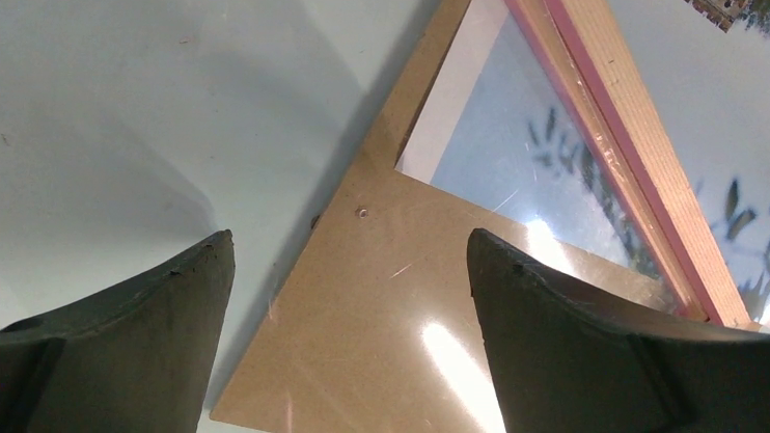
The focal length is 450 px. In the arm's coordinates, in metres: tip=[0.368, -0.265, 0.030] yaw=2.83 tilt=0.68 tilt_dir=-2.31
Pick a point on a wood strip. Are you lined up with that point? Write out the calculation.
Wood strip: at (659, 179)
Going straight down, the gripper lands at: (332, 223)
Error right in the image ≈ 0.137 m
Error up in the image ≈ 0.011 m
Image right, in the arm's axes = (cos(yaw), sin(yaw)) = (cos(2.83), sin(2.83)) = (-0.952, 0.307)
Image up, in the arm's axes = (-sin(yaw), cos(yaw)) = (-0.307, -0.952)
Move = error right · image right + error up · image up = 0.137 · (-0.952, 0.307) + 0.011 · (-0.307, -0.952) = (-0.134, 0.032) m
Target = tip + move = (0.368, -0.265) + (-0.134, 0.032) = (0.234, -0.233) m
Length of the move = √((-0.134)² + 0.032²) = 0.138 m
Lined up (within 0.02 m)? 0.138 ≥ 0.02, so no
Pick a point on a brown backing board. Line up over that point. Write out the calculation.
Brown backing board: at (338, 371)
Going straight down, the gripper lands at: (332, 223)
Error right in the image ≈ 0.001 m
Error up in the image ≈ -0.066 m
Image right, in the arm's axes = (cos(yaw), sin(yaw)) = (cos(2.83), sin(2.83)) = (-0.952, 0.307)
Image up, in the arm's axes = (-sin(yaw), cos(yaw)) = (-0.307, -0.952)
Move = error right · image right + error up · image up = 0.001 · (-0.952, 0.307) + (-0.066) · (-0.307, -0.952) = (0.019, 0.063) m
Target = tip + move = (0.368, -0.265) + (0.019, 0.063) = (0.387, -0.202) m
Length of the move = √(0.019² + 0.063²) = 0.066 m
Lined up to begin with (within 0.02 m)? 0.066 ≥ 0.02, so no
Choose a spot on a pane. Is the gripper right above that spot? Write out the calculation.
Pane: at (497, 150)
Going straight down, the gripper lands at: (332, 223)
Error right in the image ≈ 0.069 m
Error up in the image ≈ 0.023 m
Image right, in the arm's axes = (cos(yaw), sin(yaw)) = (cos(2.83), sin(2.83)) = (-0.952, 0.307)
Image up, in the arm's axes = (-sin(yaw), cos(yaw)) = (-0.307, -0.952)
Move = error right · image right + error up · image up = 0.069 · (-0.952, 0.307) + 0.023 · (-0.307, -0.952) = (-0.073, -0.001) m
Target = tip + move = (0.368, -0.265) + (-0.073, -0.001) = (0.295, -0.266) m
Length of the move = √((-0.073)² + (-0.001)²) = 0.073 m
Lined up (within 0.02 m)? 0.073 ≥ 0.02, so no
